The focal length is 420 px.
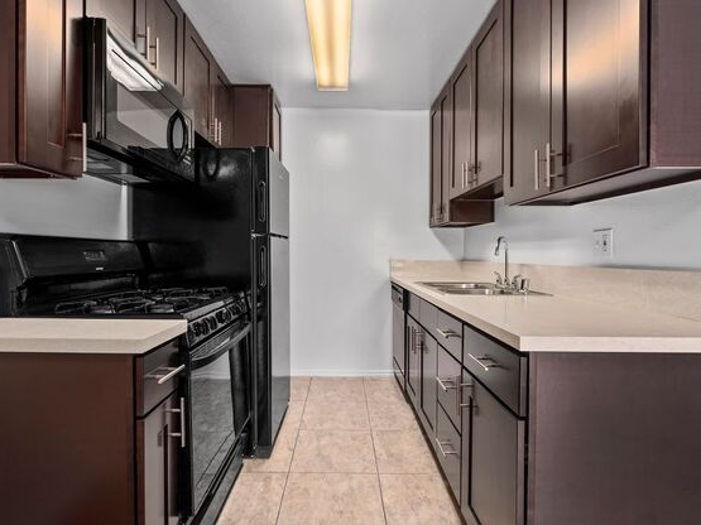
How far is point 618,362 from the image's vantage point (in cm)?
110

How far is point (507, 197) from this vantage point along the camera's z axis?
6.30ft

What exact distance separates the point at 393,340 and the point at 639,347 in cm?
261

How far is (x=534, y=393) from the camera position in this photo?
111 cm

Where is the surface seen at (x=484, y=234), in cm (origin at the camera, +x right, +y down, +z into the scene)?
(101, -22, 326)

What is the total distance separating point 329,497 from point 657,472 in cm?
130

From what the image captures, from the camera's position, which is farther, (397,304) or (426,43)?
(397,304)

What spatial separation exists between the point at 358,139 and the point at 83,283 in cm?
254

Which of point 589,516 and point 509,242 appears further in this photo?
point 509,242

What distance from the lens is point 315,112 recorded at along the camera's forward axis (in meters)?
3.64

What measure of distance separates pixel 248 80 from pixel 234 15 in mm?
812

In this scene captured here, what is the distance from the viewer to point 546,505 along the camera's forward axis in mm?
1121

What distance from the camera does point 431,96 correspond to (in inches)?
132

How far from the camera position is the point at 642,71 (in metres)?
1.08

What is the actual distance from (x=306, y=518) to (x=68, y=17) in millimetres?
1993

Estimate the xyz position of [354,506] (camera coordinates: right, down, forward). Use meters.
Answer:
(0.01, 1.06, 1.85)

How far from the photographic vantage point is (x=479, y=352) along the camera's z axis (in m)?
1.42

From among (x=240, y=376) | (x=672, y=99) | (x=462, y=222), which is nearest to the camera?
(x=672, y=99)

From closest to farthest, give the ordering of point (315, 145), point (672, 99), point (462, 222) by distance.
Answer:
1. point (672, 99)
2. point (462, 222)
3. point (315, 145)

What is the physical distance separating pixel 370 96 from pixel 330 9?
1311 millimetres

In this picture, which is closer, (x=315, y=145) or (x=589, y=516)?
(x=589, y=516)

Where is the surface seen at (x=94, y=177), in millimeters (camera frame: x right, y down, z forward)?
(-1235, -410, 1999)

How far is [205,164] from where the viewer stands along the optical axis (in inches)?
88.7
